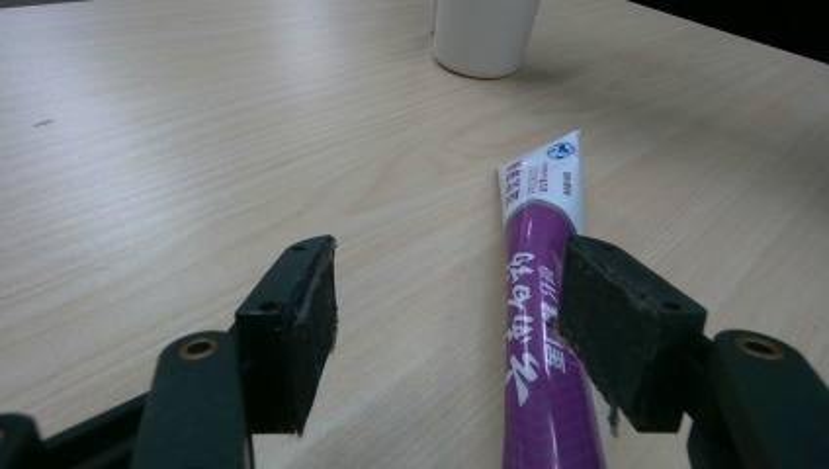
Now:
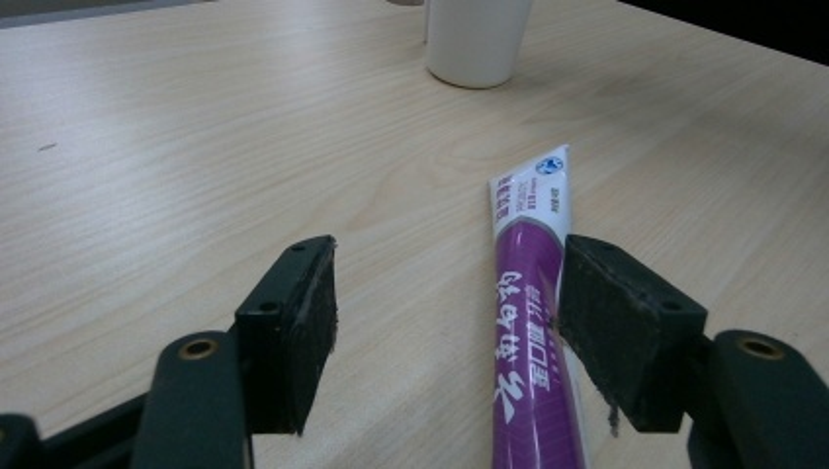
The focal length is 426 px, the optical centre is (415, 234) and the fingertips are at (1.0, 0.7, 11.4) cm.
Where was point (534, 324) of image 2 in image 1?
[548, 305]
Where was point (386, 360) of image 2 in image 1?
[390, 343]
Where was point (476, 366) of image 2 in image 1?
[484, 351]
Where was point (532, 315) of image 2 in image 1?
[546, 296]
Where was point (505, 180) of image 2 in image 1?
[515, 165]
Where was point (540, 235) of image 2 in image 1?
[553, 217]
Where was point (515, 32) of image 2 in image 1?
[523, 25]
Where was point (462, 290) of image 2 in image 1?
[470, 274]
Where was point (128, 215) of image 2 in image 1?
[124, 192]
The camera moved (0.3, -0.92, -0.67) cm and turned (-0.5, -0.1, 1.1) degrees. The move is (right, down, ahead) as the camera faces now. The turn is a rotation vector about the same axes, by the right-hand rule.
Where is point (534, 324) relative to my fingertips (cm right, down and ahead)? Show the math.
Match in image 1: (548, 305)
Lens distortion: small
With the camera's turn undone = (548, 305) rotated by (0.5, 0.1, -1.1) degrees = (550, 299)
Parallax in y = 299 − 324 = -25 px
Pixels from centre = 299 − 234 = 65 px
Depth = (focal length × move down − pixels from centre × move ahead) / parallax = (426 × (-0.92) − 65 × (-0.67)) / (-25) = (-391.92 − (-43.55)) / (-25) = -348.37 / (-25) = 13.9 cm
Right of the camera = (x − centre x) × depth / focal length = (534 − 415) × 13.9 / 426 = 3.9 cm
Down from the camera = (y − centre y) × depth / focal length = (324 − 234) × 13.9 / 426 = 2.9 cm
From the fingertips = (right, down, depth) − fingertips = (3.9, 2.9, 13.9) − (1.0, 0.7, 11.4) = (2.9, 2.2, 2.5) cm
Between the fingers? no
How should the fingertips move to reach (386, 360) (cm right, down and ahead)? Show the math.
Match in image 1: (390, 343)
Lens distortion: small
With the camera's turn undone = (390, 343) rotated by (0.5, 0.1, -1.1) degrees = (393, 339)
Parallax in y = 339 − 360 = -21 px
Pixels from centre = 339 − 234 = 105 px
Depth = (focal length × move down − pixels from centre × move ahead) / parallax = (426 × (-0.92) − 105 × (-0.67)) / (-21) = (-391.92 − (-70.35)) / (-21) = -321.57 / (-21) = 15.3 cm
Right of the camera = (x − centre x) × depth / focal length = (386 − 415) × 15.3 / 426 = -1.0 cm
Down from the camera = (y − centre y) × depth / focal length = (360 − 234) × 15.3 / 426 = 4.5 cm
From the fingertips = (right, down, depth) − fingertips = (-1.0, 4.5, 15.3) − (1.0, 0.7, 11.4) = (-2.0, 3.8, 3.9) cm
Between the fingers? no
